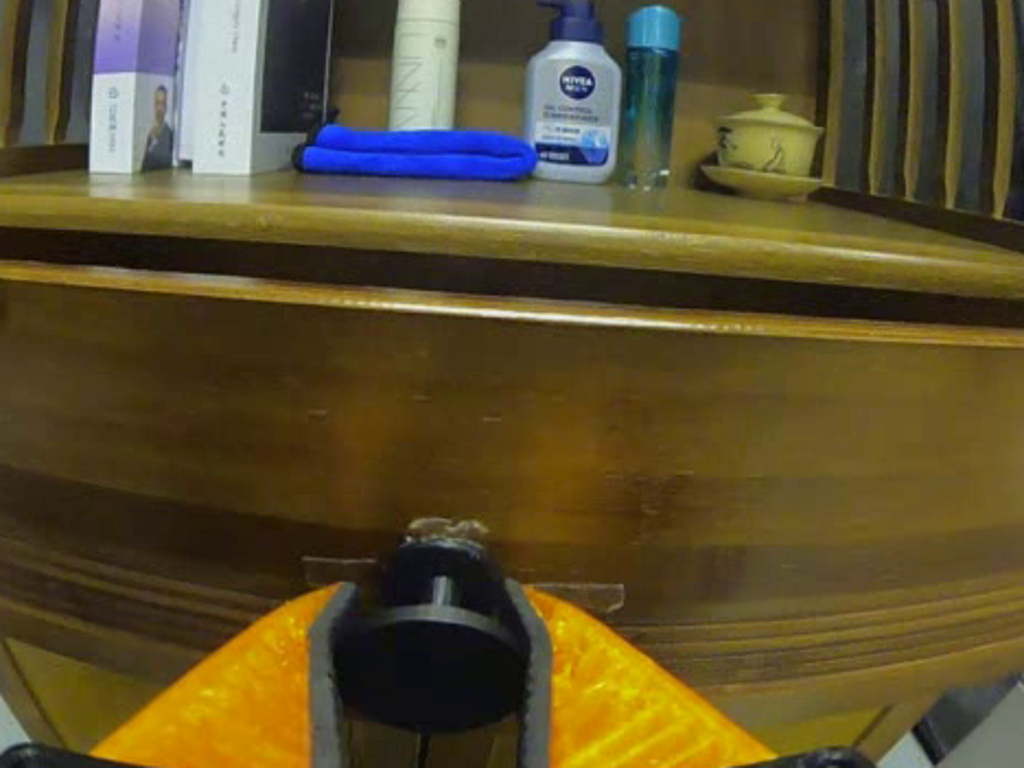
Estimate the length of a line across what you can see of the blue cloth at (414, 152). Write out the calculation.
Actual size: about 13.4 cm
Edges: (301, 149), (535, 157)
Apparent size = sqrt((535 - 301)^2 + (157 - 149)^2) = 234 px
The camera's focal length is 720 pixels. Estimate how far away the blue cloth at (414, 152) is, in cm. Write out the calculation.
Depth = focal length * actual size / apparent size = 720 * 13.4 / 234 = 41.2 cm
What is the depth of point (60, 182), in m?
0.294
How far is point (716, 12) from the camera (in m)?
0.508
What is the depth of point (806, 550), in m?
0.153
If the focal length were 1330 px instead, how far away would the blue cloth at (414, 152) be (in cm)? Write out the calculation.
Depth = focal length * actual size / apparent size = 1330 * 13.4 / 234 = 76.2 cm
